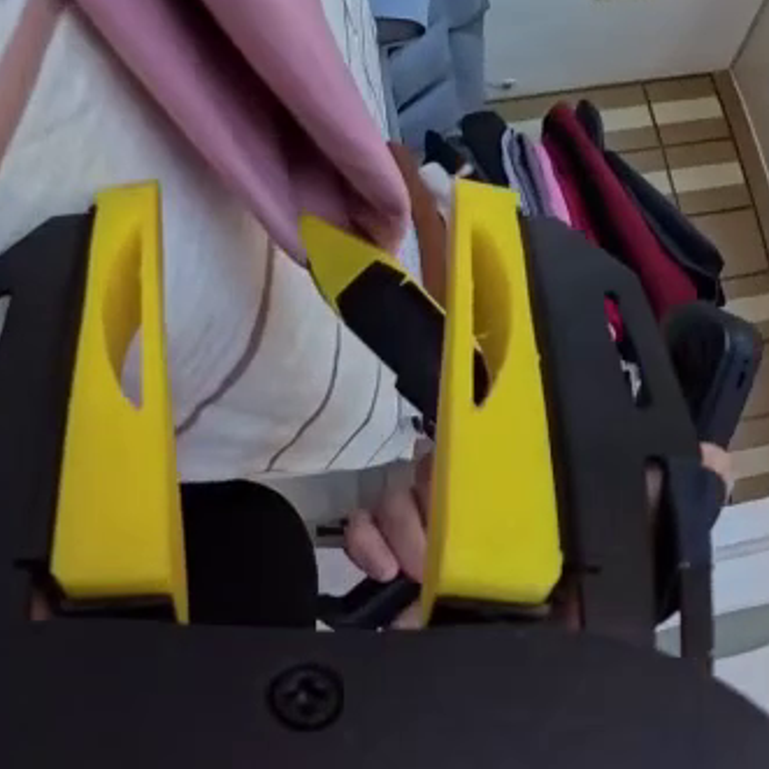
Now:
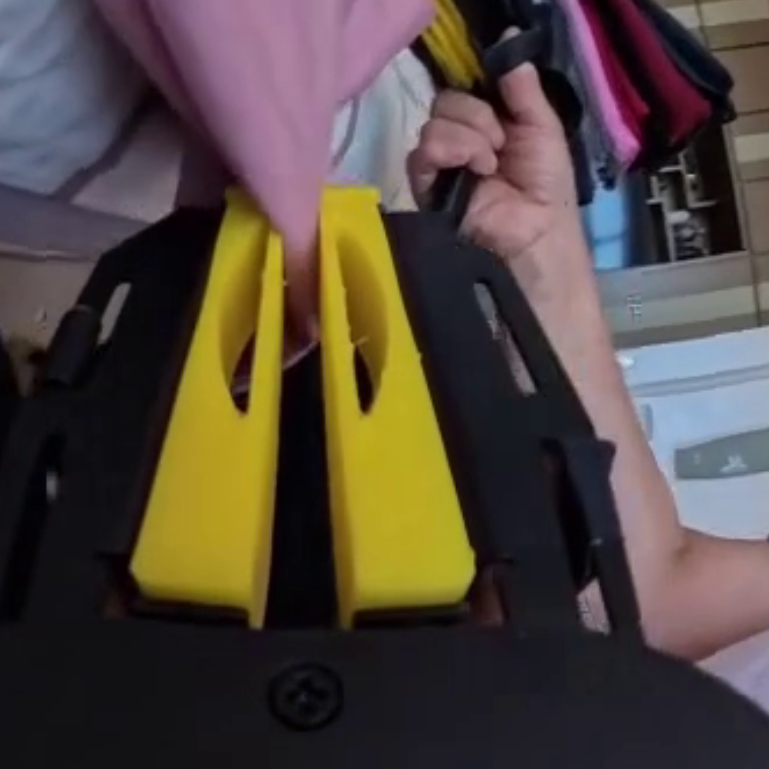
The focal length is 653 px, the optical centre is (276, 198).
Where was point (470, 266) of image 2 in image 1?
moved
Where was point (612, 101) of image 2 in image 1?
hidden
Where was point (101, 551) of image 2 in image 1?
on the gripper
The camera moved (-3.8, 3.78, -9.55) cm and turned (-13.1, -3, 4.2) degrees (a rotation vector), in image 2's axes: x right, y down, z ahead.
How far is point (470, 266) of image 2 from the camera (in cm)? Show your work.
Match in image 1: it moved, so can't triangulate
Estimated depth ≈ 10.1 cm
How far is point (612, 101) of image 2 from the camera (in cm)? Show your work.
Match in image 1: hidden, so can't triangulate
Estimated depth ≈ 79.3 cm
